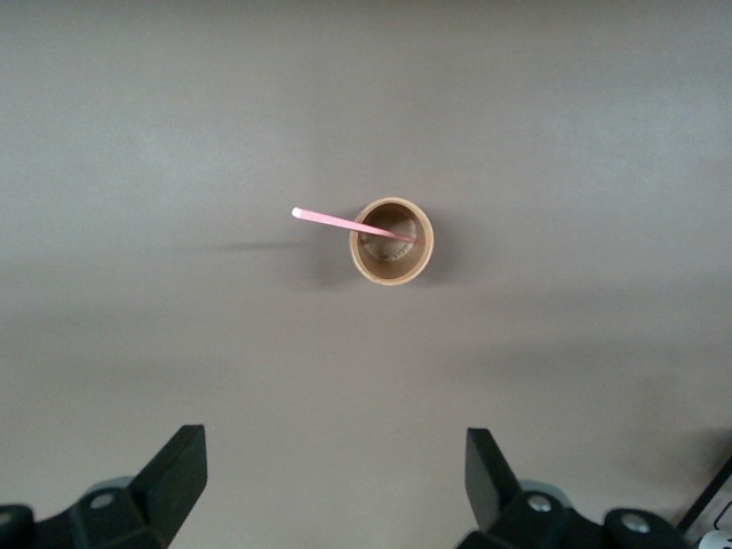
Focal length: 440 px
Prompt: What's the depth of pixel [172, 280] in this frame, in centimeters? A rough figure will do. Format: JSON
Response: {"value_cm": 55}

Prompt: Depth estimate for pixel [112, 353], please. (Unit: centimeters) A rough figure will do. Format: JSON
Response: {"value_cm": 57}

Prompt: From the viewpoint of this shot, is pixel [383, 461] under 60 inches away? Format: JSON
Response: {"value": true}

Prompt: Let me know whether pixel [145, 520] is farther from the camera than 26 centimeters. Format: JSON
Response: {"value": false}

